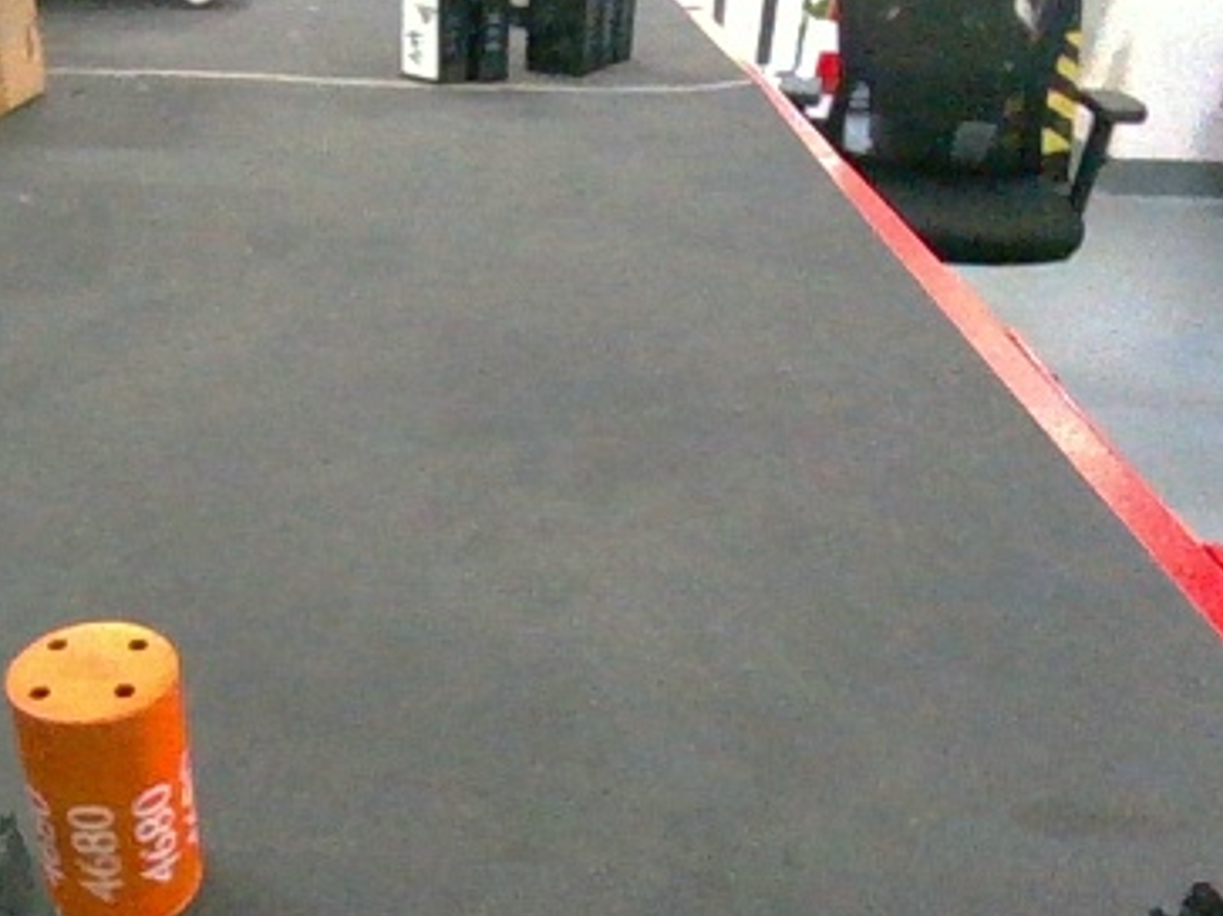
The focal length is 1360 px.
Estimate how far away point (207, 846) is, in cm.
42.0
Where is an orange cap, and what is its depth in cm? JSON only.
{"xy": [96, 692], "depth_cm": 35.4}
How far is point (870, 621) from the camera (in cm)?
54.5
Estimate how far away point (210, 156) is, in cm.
115.5
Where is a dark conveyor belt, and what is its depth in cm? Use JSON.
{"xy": [715, 752], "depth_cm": 46.8}
